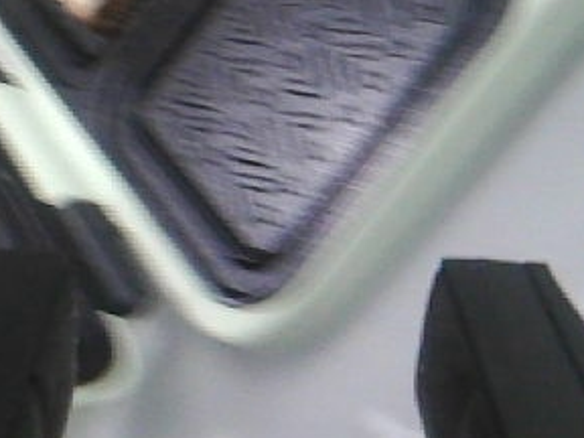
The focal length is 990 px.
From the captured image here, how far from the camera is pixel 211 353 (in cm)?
37.6

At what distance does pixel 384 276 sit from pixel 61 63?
0.502 feet

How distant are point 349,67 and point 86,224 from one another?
106 millimetres

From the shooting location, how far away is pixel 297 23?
0.32 metres

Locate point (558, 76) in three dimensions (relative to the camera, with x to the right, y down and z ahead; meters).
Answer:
(0.086, -0.046, 0.322)

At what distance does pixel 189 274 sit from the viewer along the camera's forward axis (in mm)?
317

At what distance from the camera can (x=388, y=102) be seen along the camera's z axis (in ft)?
0.95

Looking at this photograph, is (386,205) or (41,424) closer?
(41,424)

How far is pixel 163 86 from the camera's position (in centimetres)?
35.0

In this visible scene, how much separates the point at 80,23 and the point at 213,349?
13.6cm

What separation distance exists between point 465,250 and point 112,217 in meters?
0.12

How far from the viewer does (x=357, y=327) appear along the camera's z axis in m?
0.34

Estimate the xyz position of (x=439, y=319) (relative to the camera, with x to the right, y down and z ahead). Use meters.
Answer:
(0.016, 0.011, 0.110)

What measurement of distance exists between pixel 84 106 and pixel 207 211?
8.1cm

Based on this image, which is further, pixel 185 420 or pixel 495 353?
pixel 185 420

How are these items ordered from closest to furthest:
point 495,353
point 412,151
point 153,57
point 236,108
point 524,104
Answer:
point 495,353 → point 412,151 → point 524,104 → point 236,108 → point 153,57

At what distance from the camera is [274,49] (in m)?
0.32

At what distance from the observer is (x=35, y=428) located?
96mm

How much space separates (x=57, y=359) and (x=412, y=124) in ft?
0.61

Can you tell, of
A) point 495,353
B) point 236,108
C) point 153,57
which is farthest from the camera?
point 153,57

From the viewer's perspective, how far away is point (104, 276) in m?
0.32

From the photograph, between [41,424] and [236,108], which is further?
[236,108]

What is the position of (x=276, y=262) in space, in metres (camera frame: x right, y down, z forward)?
(-0.005, 0.013, 0.298)
